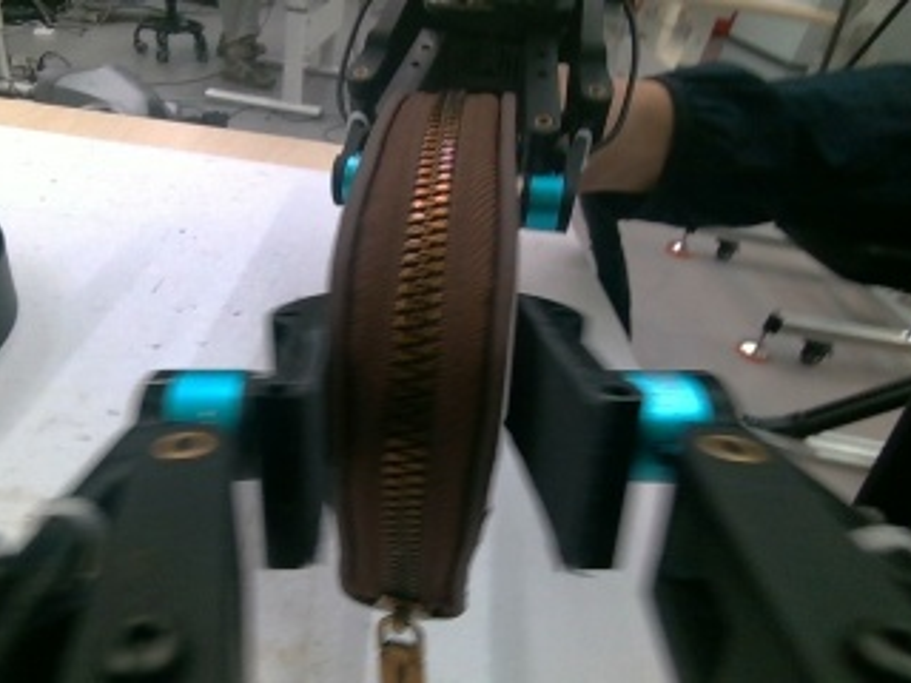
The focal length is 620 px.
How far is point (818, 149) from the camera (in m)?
0.298
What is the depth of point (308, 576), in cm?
18.7
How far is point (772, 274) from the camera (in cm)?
212.5
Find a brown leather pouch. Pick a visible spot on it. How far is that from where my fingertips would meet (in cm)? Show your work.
Where the fingertips would meet: pixel (420, 382), depth: about 11.4 cm
Brown leather pouch: pixel (428, 231), depth: about 8.9 cm
Ahead = object depth - fingertip depth = 8.9 - 11.4 = -2.5 cm
Right of the fingertips: about -0.1 cm
Down from the fingertips: about -2.3 cm
Total distance = sqrt(ahead^2 + right^2 + down^2) = sqrt((-2.5)^2 + (-0.1)^2 + (-2.3)^2) = 3.4 cm
